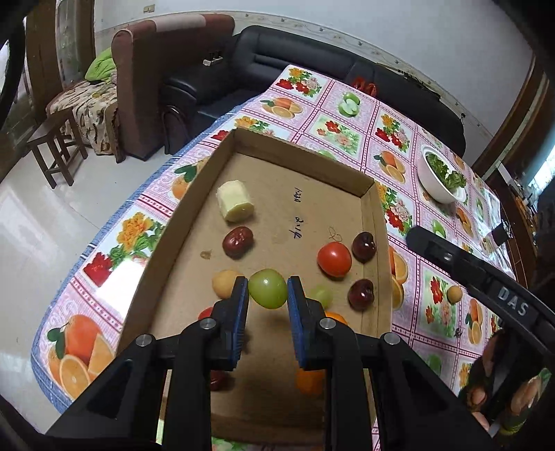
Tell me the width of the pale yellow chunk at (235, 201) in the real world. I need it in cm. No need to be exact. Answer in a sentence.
For the pale yellow chunk at (235, 201), the width is 3 cm.

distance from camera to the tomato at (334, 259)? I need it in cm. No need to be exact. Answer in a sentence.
The tomato at (334, 259) sits 19 cm from the camera.

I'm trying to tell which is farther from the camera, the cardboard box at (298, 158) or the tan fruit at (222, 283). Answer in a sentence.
Ranking the cardboard box at (298, 158) and the tan fruit at (222, 283) by depth, the farther comes out as the cardboard box.

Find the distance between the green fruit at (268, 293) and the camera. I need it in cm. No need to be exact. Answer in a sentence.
The green fruit at (268, 293) sits 11 cm from the camera.

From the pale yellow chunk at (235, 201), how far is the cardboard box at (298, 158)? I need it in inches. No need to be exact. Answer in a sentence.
The real-world distance between the pale yellow chunk at (235, 201) and the cardboard box at (298, 158) is approximately 5 in.

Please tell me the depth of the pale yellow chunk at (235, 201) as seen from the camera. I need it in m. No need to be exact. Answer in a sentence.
In camera coordinates, the pale yellow chunk at (235, 201) has a depth of 0.20 m.

